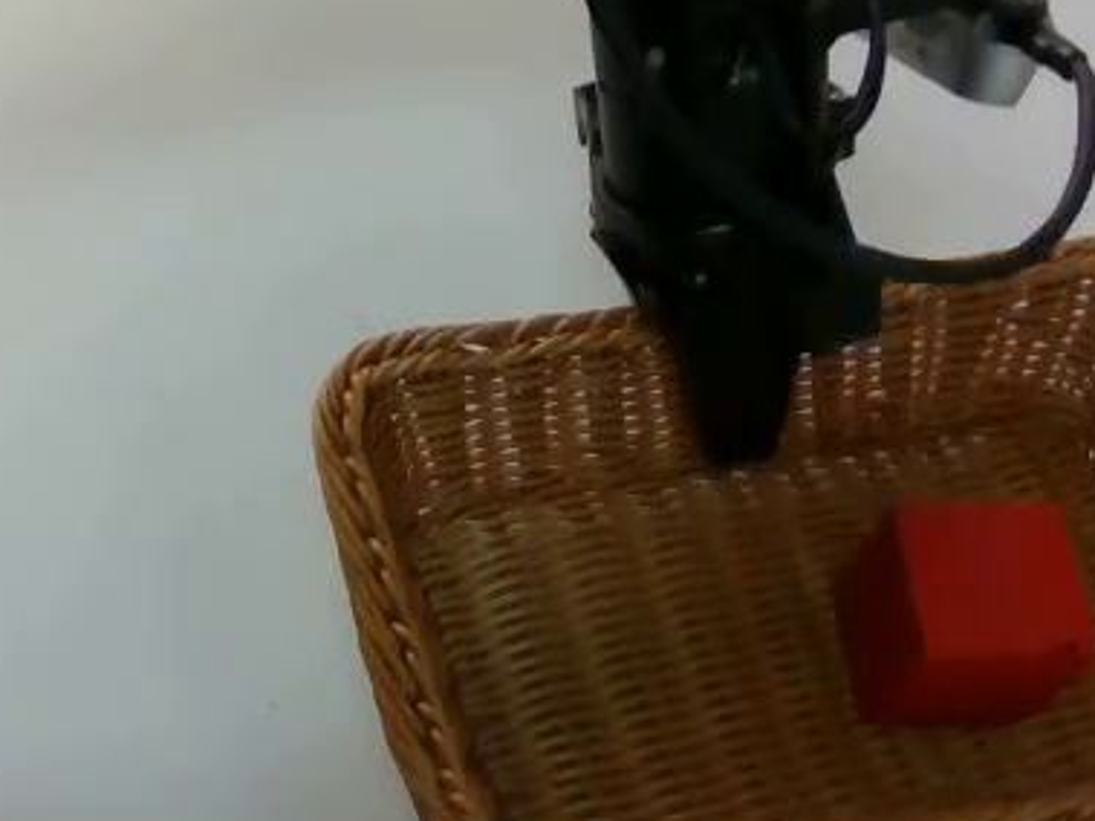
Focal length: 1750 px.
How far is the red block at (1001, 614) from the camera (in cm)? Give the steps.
Actual span ≈ 6.9 cm
Endpoints: (839, 614), (1090, 614)
Apparent span = 1090 - 839 = 251 px
Distance from the camera = focal length * actual span / apparent span = 1750 * 6.9 / 251 = 48.1 cm
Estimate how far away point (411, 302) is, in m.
0.604
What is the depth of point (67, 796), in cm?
50.7
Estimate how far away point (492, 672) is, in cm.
52.3
